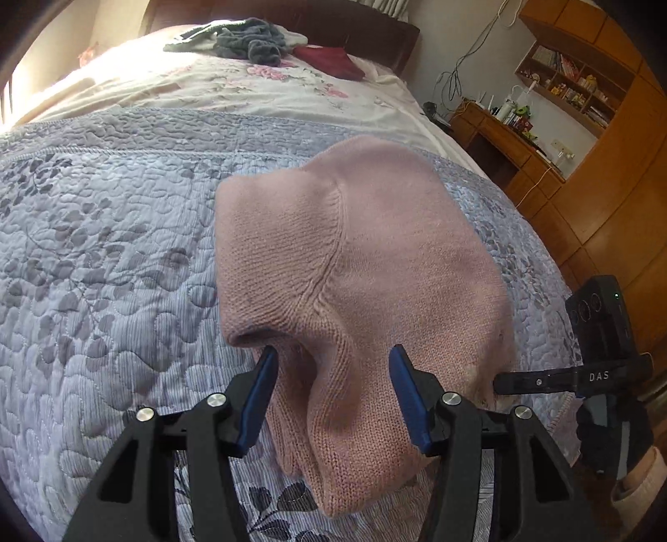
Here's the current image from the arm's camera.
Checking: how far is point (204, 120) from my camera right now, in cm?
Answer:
35.6
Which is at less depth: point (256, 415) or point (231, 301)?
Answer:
point (256, 415)
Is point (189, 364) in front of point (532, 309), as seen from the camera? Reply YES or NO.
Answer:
YES
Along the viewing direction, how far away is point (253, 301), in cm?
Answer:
12.8
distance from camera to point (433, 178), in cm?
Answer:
21.4
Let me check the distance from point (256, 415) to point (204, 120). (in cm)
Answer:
49.2
